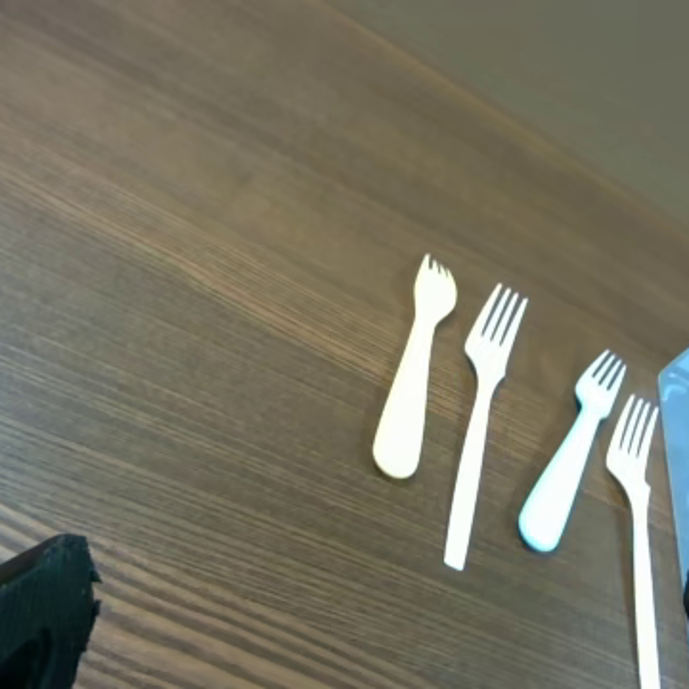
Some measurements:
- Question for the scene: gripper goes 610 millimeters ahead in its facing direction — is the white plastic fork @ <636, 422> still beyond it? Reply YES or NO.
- NO
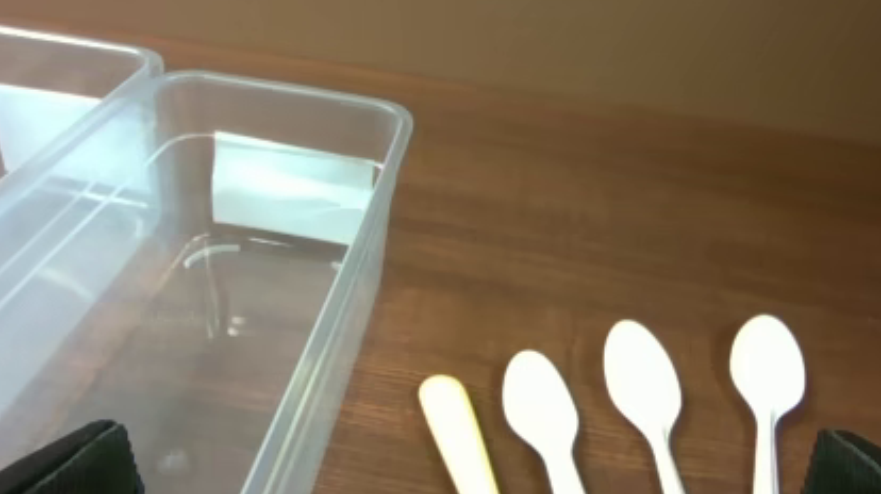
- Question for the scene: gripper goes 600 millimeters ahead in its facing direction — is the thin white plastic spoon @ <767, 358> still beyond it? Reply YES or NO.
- NO
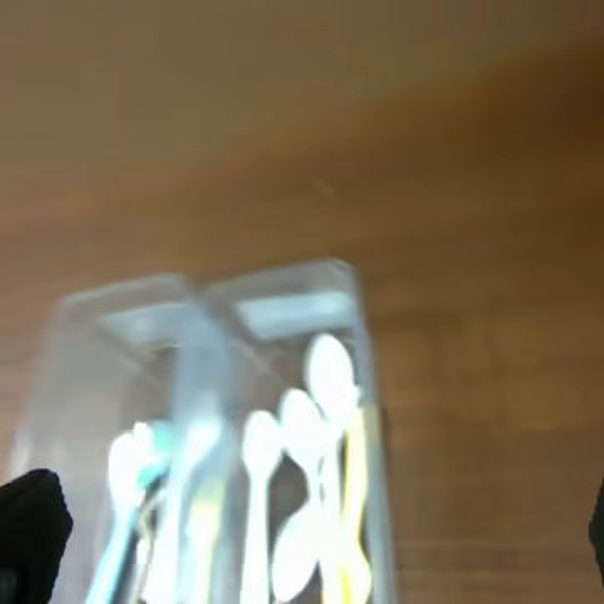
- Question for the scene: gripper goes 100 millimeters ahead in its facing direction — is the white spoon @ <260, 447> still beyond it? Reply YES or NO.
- YES
